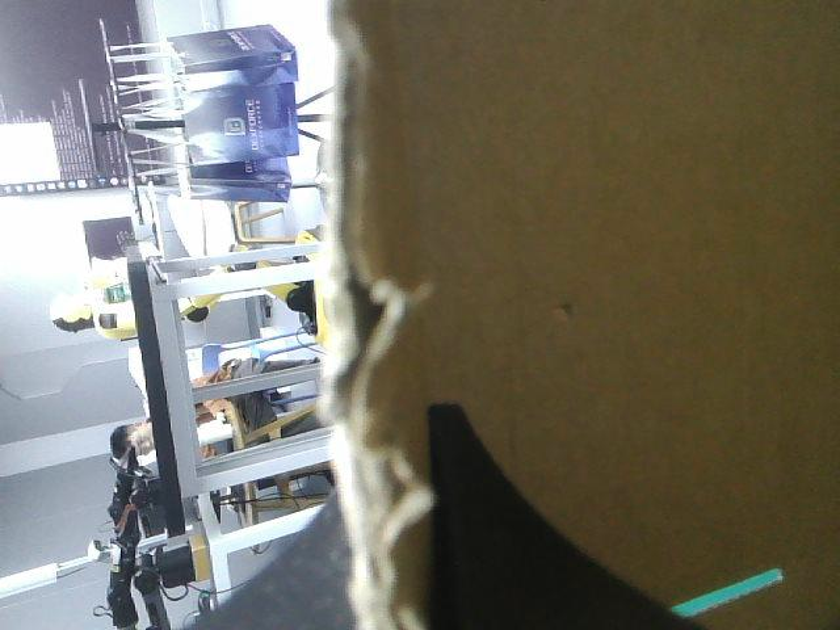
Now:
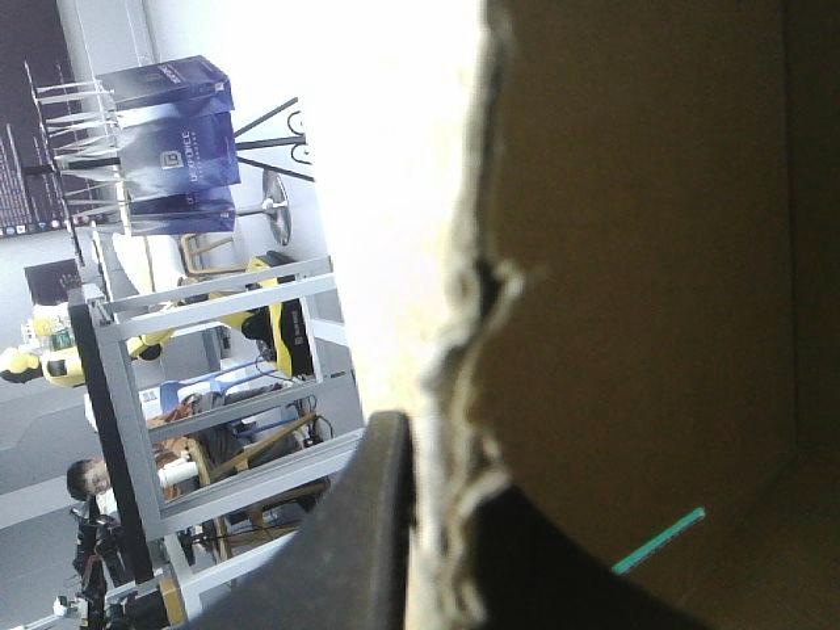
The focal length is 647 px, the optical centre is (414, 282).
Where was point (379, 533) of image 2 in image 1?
on the gripper
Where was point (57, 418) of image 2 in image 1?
[101, 368]
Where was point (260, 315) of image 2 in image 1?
[305, 288]
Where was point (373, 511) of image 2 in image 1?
on the gripper
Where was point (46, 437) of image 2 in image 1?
[90, 386]
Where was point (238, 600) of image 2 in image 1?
on the gripper
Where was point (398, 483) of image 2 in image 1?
on the gripper
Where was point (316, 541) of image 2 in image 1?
on the gripper
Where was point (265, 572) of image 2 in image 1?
on the gripper
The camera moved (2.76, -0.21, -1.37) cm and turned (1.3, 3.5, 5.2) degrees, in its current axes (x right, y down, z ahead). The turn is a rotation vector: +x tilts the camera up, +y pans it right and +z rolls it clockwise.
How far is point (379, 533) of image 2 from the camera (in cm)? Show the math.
In image 1: it moves with the camera, so can't triangulate
Depth by eye ≈ 7.7 cm
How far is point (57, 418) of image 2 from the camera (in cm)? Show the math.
In image 1: (101, 368)
Lens distortion: small
With the camera's turn undone = (101, 368) rotated by (-1.3, -3.5, -5.2) degrees = (60, 417)
Shift in x = 60 − 57 = 3 px, too small to triangulate
Depth by eye ≈ 376.7 cm
